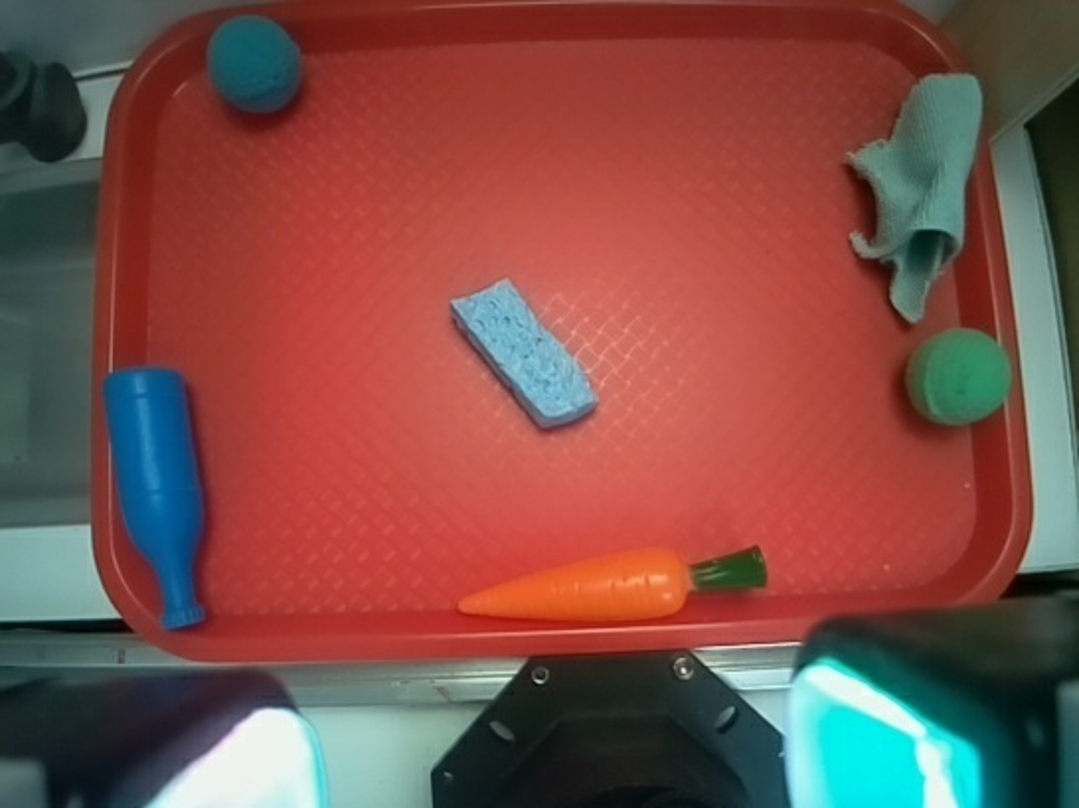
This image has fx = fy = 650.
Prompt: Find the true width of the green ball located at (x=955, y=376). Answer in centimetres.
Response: Roughly 4.2 cm.

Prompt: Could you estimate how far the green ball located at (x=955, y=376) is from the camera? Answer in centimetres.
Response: Roughly 26.6 cm.

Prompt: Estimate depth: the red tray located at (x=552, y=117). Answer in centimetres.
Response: Roughly 29.9 cm.

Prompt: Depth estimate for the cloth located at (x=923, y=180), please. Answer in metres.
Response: Roughly 0.270 m.

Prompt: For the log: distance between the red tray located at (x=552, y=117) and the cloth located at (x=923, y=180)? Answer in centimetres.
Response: Roughly 16.8 cm.

